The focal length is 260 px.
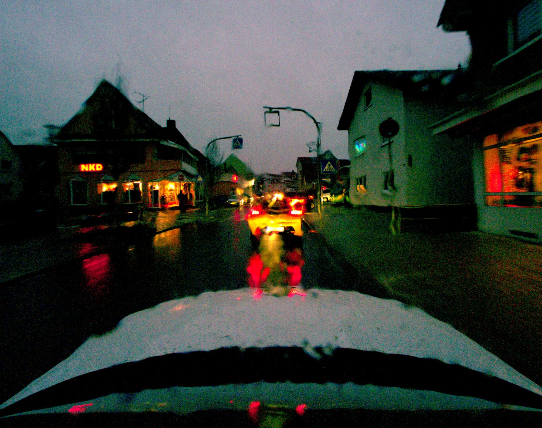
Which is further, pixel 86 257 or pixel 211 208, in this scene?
pixel 211 208

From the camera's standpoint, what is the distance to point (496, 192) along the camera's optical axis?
721cm

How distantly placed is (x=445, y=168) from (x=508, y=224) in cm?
609

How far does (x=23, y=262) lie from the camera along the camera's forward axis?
653 cm

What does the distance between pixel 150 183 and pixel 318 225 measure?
20.6 m

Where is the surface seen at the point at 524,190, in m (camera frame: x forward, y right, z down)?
(6.37, 6.40, -0.59)

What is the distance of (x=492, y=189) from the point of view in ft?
24.5

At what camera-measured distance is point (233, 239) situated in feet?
28.2

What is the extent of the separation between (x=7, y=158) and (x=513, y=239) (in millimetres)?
43378

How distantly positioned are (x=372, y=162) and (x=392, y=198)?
3.20 metres

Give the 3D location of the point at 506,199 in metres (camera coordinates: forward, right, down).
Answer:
(6.90, 6.43, -0.41)

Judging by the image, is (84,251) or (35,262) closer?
(35,262)

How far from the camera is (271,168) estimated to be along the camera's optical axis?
304 inches

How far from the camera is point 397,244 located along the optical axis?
682 centimetres

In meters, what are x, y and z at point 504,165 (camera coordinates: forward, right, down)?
(7.49, 6.99, -1.43)

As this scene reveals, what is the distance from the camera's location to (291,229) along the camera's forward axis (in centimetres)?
779

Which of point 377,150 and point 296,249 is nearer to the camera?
point 296,249

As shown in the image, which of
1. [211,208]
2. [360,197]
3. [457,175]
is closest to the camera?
[457,175]

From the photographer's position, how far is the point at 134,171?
25329 millimetres

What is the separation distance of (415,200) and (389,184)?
6.87ft

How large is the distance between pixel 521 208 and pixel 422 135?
6.62 m

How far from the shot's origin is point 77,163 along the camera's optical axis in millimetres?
24826

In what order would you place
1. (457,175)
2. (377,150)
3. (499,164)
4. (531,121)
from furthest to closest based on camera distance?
(377,150) → (457,175) → (499,164) → (531,121)
